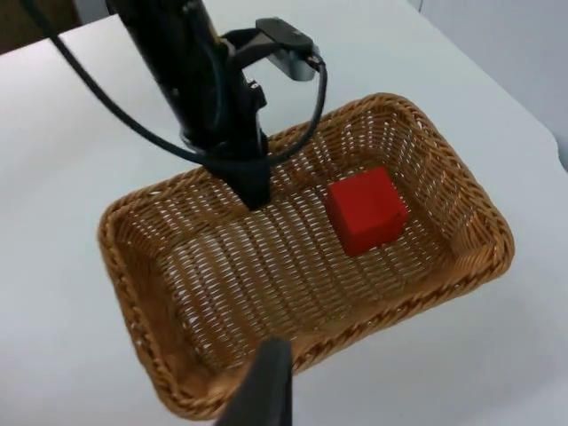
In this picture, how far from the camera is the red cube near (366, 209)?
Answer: The red cube near (366, 209) is at a depth of 20.4 in.
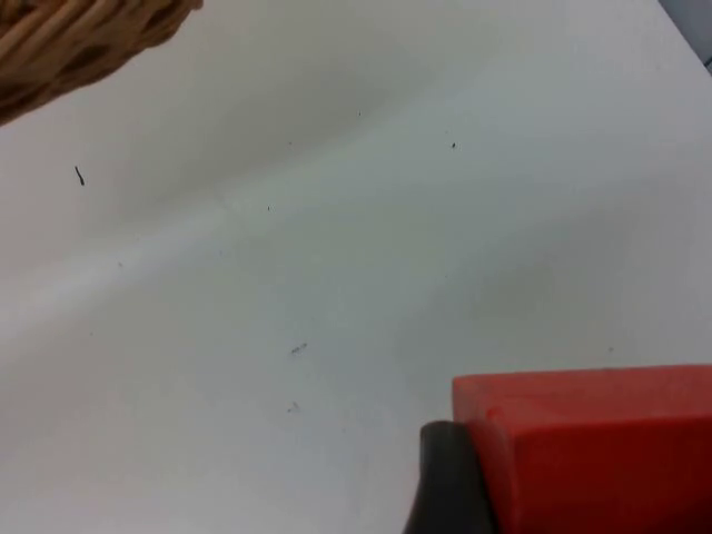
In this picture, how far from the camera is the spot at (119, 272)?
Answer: The spot at (119, 272) is at a depth of 17.4 in.
